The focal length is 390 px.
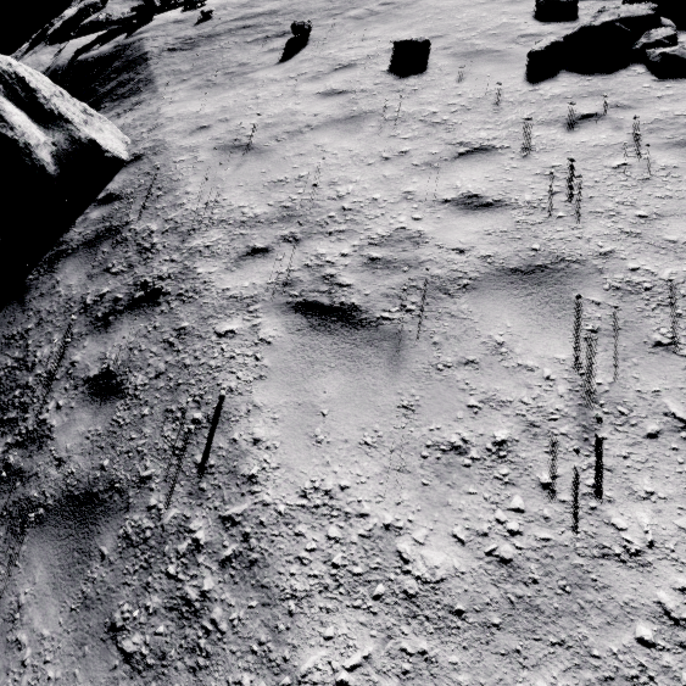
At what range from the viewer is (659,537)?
6.89ft

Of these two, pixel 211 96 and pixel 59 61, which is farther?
pixel 59 61

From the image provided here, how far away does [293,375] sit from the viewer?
10.2 ft

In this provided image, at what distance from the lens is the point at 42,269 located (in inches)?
235

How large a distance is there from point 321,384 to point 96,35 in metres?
22.8

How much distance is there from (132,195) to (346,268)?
4397 mm

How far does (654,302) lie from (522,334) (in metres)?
1.02

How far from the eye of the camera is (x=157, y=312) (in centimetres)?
414

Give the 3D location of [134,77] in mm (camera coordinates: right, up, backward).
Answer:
(-6073, 7738, -11359)

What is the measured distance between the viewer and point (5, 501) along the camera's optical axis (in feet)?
11.9

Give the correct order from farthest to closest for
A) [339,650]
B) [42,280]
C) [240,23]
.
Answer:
1. [240,23]
2. [42,280]
3. [339,650]

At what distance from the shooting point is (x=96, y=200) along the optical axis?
6.64m

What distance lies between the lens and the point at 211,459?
2.90 m

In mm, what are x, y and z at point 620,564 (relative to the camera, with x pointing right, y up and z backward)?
(1471, -1175, -2062)

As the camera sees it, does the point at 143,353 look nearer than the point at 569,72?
Yes

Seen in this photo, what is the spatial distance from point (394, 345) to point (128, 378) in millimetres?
2581

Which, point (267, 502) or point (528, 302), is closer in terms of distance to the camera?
point (267, 502)

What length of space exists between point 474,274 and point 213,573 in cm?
299

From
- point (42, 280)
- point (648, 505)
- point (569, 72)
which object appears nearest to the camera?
point (648, 505)

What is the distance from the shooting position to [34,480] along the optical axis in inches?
142

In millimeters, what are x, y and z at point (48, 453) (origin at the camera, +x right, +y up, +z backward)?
(-2790, -1051, -3719)

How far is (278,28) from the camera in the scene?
10.3 m

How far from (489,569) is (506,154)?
169 inches
